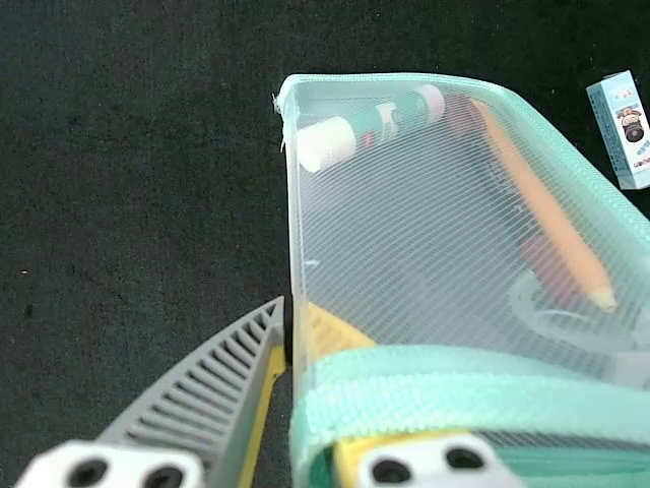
Q1. need distance the glue stick at pixel <365, 127> to the spot at pixel <250, 216>
Measure in centimeters. Round it.
A1. 8cm

Q2. Give an estimate of the distance between the spot at pixel <78, 398> and the spot at pixel <429, 146>. Measure in centimeters. Round it.
A2. 26cm

Q3. Please determine how far apart the spot at pixel <236, 172> and the spot at pixel <232, 455> are. Measure in centimeters. Round it.
A3. 21cm

Q4. Estimate how far from the lens the glue stick at pixel <365, 127> is. Measure in centimeters. Round it.
A4. 25cm

